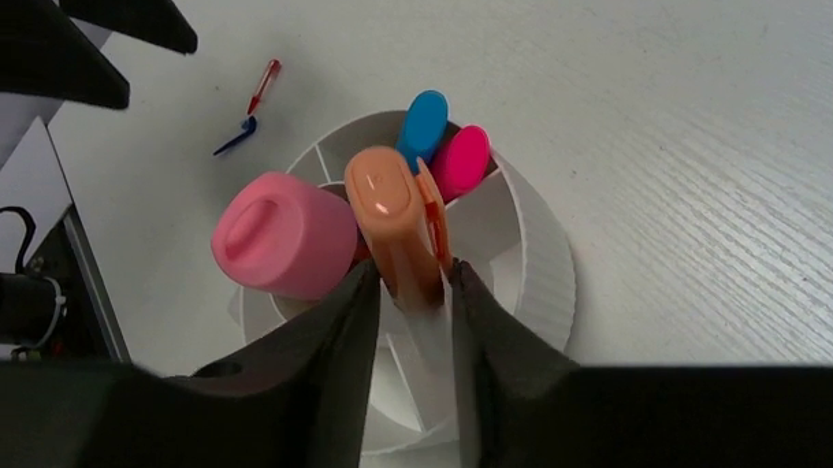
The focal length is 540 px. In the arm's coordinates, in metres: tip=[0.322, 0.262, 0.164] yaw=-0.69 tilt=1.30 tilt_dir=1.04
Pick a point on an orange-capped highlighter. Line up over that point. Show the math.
Orange-capped highlighter: at (397, 205)
Spot straight below the gripper: (570, 340)
Offset right in the image ~ 0.020 m, ignoring height (the point only appears left of the landing spot because of the viewpoint)
Offset up in the image ~ 0.002 m
Image right, in the arm's axes = (cos(yaw), sin(yaw)) = (cos(-0.69), sin(-0.69)) = (0.771, -0.637)
Image up, in the arm's axes = (-sin(yaw), cos(yaw)) = (0.637, 0.771)
Move = offset right * image right + offset up * image up = 0.020 * (0.771, -0.637) + 0.002 * (0.637, 0.771) = (0.017, -0.011) m
Target = tip + move = (0.322, 0.262) + (0.017, -0.011) = (0.339, 0.251) m
Distance to move = sqrt(0.017**2 + (-0.011)**2) = 0.02025 m
Lined up before moving (within 0.02 m)? 0.02025 >= 0.02, so no
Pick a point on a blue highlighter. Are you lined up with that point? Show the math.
Blue highlighter: at (424, 125)
Spot straight below the gripper: (570, 340)
Offset right in the image ~ -0.016 m
Offset up in the image ~ 0.066 m
Image right, in the arm's axes = (cos(yaw), sin(yaw)) = (cos(-0.69), sin(-0.69)) = (0.771, -0.637)
Image up, in the arm's axes = (-sin(yaw), cos(yaw)) = (0.637, 0.771)
Move = offset right * image right + offset up * image up = -0.016 * (0.771, -0.637) + 0.066 * (0.637, 0.771) = (0.030, 0.061) m
Target = tip + move = (0.322, 0.262) + (0.030, 0.061) = (0.352, 0.323) m
Distance to move = sqrt(0.030**2 + 0.061**2) = 0.068 m
Lined up (within 0.02 m)? 0.068 >= 0.02, so no
